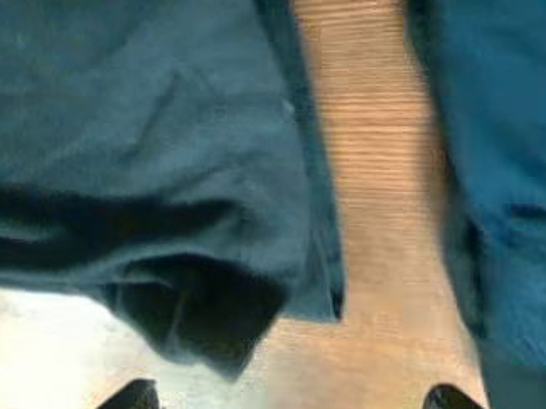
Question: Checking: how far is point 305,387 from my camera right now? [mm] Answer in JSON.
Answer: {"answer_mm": 256}

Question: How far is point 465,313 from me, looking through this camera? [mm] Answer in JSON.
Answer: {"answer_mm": 171}

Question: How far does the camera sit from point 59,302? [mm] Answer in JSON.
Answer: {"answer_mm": 282}

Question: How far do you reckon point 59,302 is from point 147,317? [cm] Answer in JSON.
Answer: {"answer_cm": 10.4}

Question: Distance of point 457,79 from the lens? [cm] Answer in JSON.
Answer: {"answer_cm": 11.6}

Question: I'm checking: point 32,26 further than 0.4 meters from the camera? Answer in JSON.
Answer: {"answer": false}

